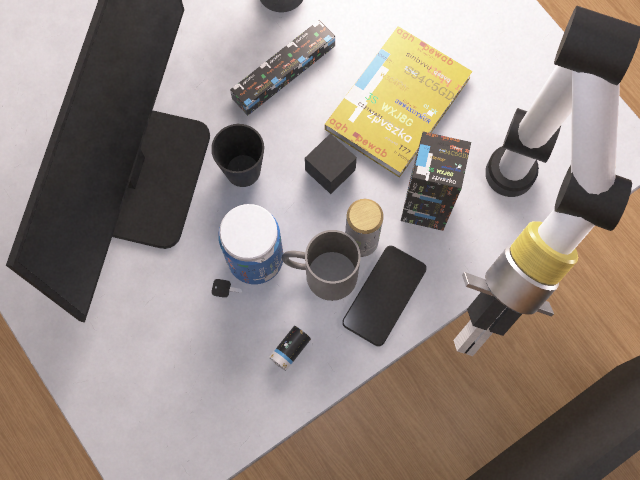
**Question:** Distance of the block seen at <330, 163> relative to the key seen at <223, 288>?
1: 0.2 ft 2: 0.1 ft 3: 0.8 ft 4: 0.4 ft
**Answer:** 3

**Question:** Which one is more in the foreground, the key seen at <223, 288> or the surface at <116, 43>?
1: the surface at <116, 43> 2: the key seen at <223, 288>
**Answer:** 1

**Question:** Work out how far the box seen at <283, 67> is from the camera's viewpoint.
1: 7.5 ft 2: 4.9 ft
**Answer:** 2

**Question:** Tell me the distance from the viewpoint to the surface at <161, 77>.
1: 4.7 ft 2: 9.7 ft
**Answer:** 1

